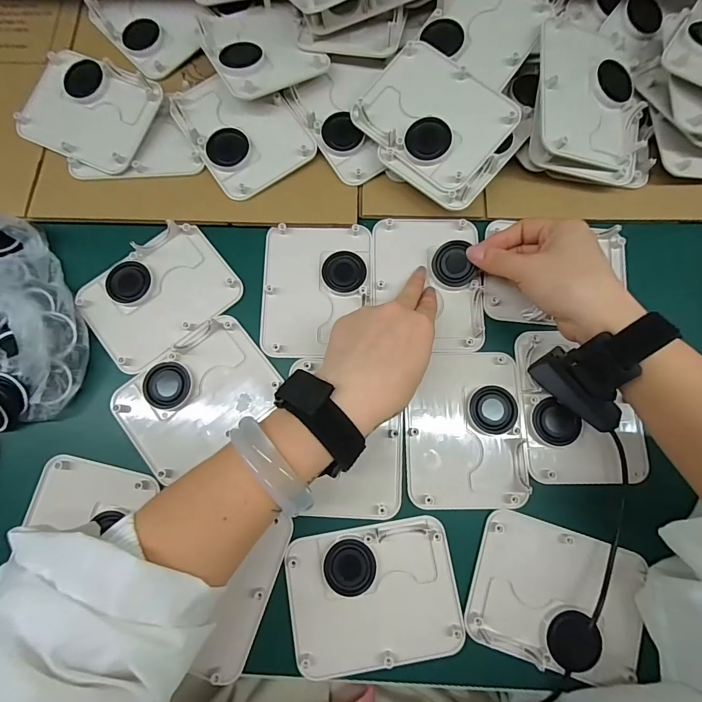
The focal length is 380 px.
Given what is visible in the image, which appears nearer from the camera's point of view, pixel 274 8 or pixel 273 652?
pixel 273 652

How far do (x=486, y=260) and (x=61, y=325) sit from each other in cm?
35.2

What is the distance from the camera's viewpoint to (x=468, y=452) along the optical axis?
0.314 m

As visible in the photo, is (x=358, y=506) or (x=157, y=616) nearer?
(x=157, y=616)

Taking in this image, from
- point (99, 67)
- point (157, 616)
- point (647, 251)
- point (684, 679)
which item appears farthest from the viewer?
point (647, 251)

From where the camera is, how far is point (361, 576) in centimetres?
28.9

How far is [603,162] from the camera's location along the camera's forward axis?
334 mm

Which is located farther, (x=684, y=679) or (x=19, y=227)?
(x=19, y=227)

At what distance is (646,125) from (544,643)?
0.450 metres

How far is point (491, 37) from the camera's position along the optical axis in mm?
347

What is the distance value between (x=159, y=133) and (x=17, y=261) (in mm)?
169

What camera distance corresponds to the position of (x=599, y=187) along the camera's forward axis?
1.148 feet

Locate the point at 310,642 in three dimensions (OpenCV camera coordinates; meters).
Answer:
(-0.030, 0.219, 0.288)

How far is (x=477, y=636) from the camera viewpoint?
0.284m

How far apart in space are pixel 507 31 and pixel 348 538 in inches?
18.05

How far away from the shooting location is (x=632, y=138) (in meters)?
0.347

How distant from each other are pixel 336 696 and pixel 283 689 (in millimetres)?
51

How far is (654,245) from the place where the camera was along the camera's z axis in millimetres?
441

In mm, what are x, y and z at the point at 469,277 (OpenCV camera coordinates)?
(103, -64, 333)

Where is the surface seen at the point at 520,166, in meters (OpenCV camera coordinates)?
(0.158, -0.172, 0.357)

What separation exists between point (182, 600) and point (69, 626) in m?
0.045

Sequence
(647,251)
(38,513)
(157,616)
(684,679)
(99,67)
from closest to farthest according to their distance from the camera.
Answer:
1. (157,616)
2. (684,679)
3. (38,513)
4. (99,67)
5. (647,251)

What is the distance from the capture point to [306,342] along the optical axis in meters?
0.334
